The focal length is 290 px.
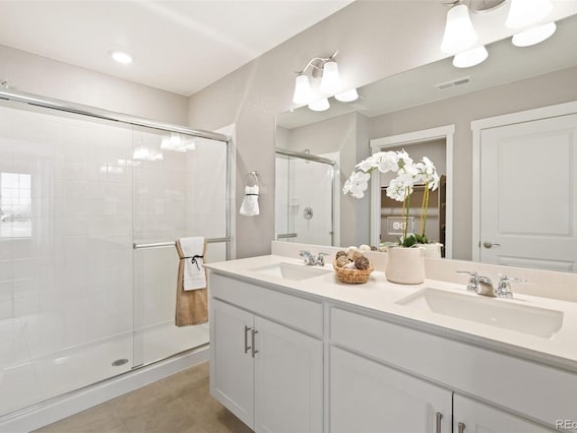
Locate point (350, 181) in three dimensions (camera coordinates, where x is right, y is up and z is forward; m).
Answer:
(0.36, 0.20, 1.67)

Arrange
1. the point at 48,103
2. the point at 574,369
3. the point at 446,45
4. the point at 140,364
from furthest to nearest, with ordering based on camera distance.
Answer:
the point at 140,364 → the point at 48,103 → the point at 446,45 → the point at 574,369

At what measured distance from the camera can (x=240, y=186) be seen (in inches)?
97.2

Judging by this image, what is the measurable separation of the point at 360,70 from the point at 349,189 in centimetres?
69

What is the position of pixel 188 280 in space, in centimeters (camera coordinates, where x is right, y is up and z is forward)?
(-72, -46, 215)

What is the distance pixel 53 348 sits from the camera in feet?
7.68

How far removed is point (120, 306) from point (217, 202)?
1.28 metres

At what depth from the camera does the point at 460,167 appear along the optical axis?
1.31 meters

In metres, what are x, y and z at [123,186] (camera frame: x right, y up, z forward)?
(-1.43, 0.26, 2.58)

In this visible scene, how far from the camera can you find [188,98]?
317 centimetres

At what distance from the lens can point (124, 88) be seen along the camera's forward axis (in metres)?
2.73

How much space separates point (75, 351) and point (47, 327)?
283 mm

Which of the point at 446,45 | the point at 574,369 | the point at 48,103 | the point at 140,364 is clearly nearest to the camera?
the point at 574,369

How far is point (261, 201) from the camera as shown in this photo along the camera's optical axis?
2.30 metres

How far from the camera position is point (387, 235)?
1.54m

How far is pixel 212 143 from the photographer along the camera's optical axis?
2557mm

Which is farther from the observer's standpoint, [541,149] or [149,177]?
[149,177]

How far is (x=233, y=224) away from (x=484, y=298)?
6.21ft

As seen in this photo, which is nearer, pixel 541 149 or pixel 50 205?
pixel 541 149

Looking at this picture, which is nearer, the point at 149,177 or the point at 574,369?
the point at 574,369

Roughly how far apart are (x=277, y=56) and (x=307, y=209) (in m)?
1.16

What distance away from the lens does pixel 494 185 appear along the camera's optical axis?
3.97ft

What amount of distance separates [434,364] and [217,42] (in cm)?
233
